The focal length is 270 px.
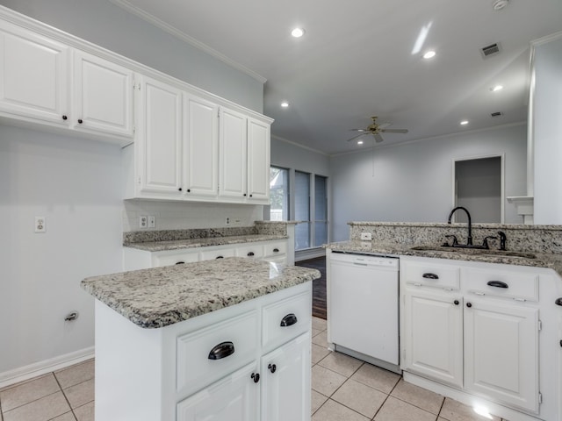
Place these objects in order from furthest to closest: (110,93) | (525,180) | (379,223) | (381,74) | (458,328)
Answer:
(525,180) > (381,74) > (379,223) > (110,93) > (458,328)

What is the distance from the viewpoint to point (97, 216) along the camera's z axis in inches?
89.7

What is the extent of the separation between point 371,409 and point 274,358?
1.14m

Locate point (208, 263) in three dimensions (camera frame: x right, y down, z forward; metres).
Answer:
(-0.37, 0.27, 1.36)

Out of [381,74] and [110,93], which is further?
[381,74]

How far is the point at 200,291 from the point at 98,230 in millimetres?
1944

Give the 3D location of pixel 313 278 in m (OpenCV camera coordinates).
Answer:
(0.13, 0.28, 1.10)

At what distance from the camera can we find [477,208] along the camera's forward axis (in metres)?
6.05

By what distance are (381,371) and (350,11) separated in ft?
10.1

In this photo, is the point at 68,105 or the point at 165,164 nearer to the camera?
the point at 68,105

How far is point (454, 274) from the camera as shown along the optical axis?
1.69 metres

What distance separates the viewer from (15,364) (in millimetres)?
1886

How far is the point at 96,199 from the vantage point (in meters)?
2.27

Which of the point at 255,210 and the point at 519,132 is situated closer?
the point at 255,210

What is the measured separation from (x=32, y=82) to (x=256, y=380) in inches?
88.3

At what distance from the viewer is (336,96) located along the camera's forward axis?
13.7 feet

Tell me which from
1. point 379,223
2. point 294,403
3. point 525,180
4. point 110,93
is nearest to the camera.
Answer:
point 294,403

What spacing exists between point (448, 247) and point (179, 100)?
8.77 ft

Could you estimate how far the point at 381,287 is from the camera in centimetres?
197

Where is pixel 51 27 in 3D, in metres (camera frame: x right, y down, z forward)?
(-1.53, -1.22, 1.78)

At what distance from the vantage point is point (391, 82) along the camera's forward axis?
12.3 feet

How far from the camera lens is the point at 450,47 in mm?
2984

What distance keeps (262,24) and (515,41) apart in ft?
8.85
